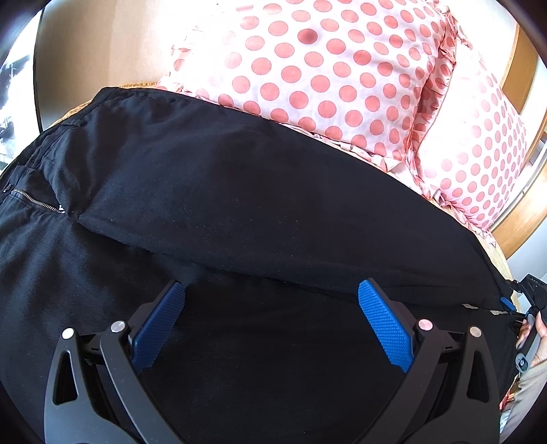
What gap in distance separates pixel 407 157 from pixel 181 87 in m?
0.41

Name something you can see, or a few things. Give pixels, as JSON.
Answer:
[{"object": "zipper", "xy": [35, 202]}]

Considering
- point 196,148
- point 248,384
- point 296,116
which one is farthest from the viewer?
point 296,116

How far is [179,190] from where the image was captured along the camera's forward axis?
0.12 m

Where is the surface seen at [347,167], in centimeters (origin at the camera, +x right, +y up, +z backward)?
(8.2, 6.1, -21.6)

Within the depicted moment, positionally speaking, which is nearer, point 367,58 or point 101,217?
point 101,217

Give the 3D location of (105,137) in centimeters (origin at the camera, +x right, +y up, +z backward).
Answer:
(-16.7, 8.7, -14.8)

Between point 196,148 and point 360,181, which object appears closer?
point 196,148

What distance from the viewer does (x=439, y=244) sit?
0.18 metres

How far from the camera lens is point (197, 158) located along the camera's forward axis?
0.15m

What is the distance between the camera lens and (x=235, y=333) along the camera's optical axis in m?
0.10

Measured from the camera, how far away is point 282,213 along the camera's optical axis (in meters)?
0.14

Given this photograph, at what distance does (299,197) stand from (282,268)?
2.44 inches

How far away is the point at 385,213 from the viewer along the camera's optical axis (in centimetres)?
18.1

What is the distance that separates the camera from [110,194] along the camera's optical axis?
4.47 inches

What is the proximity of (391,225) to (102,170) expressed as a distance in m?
0.25

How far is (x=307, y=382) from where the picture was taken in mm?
88

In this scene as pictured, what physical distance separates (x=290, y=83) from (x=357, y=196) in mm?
189
